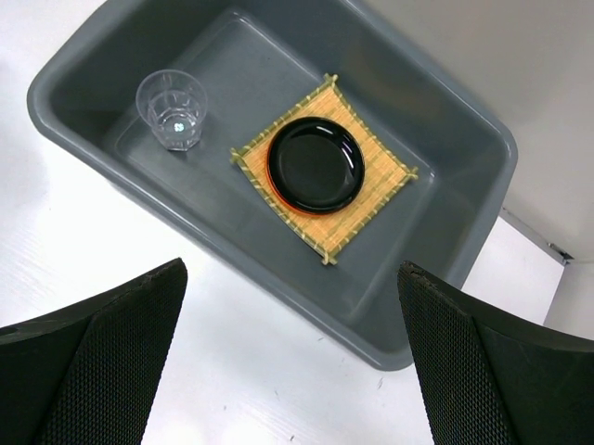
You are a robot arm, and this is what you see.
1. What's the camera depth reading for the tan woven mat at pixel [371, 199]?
approximately 583 millimeters
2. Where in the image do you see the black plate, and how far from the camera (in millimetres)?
[316, 164], 557 millimeters
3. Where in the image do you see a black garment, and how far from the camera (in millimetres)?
I can't see the black garment here.
